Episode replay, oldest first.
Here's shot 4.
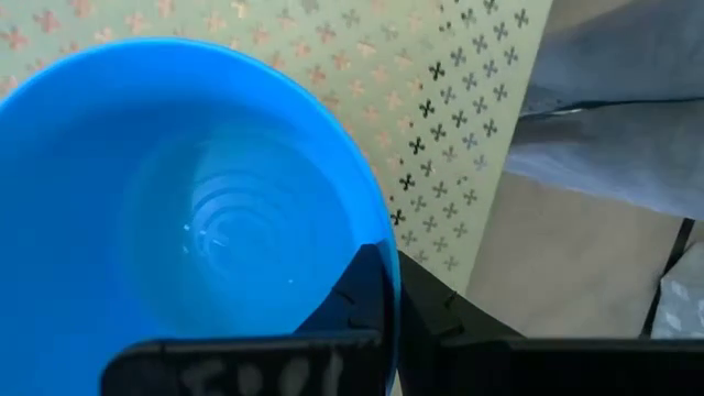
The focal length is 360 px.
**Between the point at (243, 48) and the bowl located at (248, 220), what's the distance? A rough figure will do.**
6 cm

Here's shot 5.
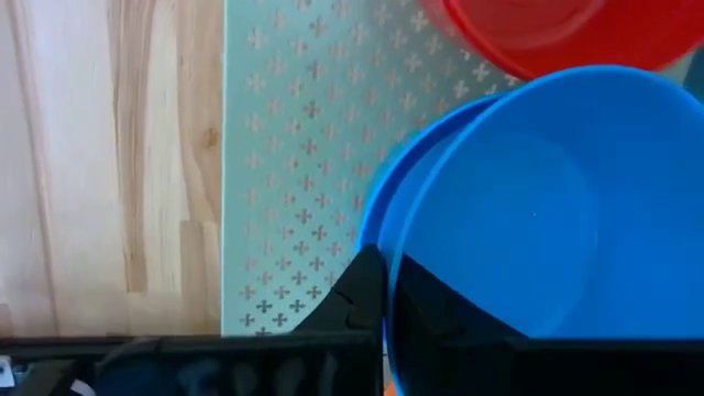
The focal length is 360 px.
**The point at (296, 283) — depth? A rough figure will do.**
18 cm

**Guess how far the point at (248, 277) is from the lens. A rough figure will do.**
17 cm

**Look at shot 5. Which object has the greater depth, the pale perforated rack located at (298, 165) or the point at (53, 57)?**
The point at (53, 57)

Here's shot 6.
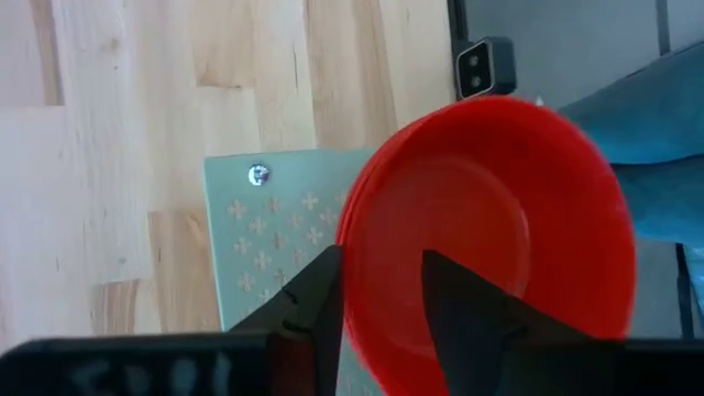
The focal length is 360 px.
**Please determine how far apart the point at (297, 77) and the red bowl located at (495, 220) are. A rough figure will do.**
21 cm

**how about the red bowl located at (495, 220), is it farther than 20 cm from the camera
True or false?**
False

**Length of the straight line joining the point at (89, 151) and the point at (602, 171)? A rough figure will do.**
31 cm

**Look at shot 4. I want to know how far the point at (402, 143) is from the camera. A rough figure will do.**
15 cm

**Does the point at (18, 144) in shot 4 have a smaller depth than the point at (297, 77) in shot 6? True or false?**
True

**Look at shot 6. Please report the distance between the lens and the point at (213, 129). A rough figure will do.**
28 cm

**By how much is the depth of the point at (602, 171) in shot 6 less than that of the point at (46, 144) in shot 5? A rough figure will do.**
12 cm

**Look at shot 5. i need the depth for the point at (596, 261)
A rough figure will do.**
14 cm

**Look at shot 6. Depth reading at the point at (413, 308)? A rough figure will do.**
15 cm

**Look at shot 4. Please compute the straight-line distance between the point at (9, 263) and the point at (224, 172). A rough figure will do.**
7 cm

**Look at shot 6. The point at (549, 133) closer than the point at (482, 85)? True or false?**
True

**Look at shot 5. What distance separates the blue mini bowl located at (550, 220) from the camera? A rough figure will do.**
14 cm

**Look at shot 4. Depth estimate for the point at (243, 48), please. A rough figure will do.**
13 cm

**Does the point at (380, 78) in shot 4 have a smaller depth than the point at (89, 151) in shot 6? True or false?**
True

